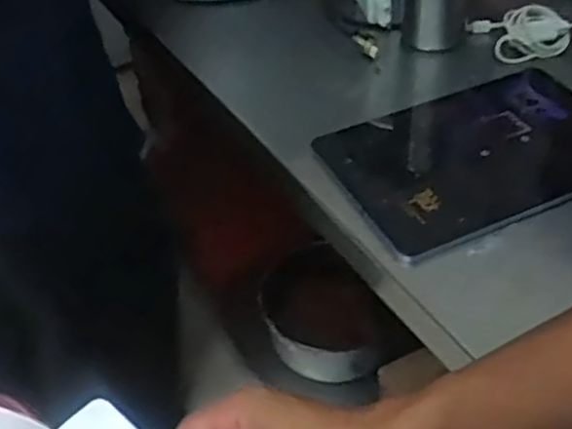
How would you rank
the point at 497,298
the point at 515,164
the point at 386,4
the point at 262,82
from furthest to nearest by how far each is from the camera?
the point at 262,82 → the point at 386,4 → the point at 515,164 → the point at 497,298

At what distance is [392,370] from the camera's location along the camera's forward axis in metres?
0.960

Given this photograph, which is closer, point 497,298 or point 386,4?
point 497,298

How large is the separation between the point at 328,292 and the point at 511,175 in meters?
0.608

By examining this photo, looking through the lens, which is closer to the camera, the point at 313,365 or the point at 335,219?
the point at 335,219

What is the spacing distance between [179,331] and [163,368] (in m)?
0.086

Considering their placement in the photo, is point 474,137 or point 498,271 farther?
point 474,137

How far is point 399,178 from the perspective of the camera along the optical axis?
0.588 meters

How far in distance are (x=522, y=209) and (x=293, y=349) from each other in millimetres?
598

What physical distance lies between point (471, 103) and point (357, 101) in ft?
0.620

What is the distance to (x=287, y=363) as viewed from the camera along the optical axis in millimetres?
1139

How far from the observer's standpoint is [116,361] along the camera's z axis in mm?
1240

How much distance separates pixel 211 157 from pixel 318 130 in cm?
21.9

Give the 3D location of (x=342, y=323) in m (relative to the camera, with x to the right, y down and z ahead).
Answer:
(0.094, 0.180, 1.173)

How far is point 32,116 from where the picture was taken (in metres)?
0.861

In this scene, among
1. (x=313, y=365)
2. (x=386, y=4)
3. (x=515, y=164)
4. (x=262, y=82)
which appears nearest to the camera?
(x=515, y=164)

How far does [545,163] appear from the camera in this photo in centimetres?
59.8

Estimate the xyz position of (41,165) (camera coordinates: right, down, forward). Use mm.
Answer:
(-318, -64, 932)

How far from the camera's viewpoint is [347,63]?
766mm

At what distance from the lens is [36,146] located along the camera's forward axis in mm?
902

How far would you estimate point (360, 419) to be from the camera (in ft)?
1.226

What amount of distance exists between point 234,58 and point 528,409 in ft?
1.906

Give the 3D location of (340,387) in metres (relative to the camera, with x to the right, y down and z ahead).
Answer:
(0.086, 0.271, 1.110)
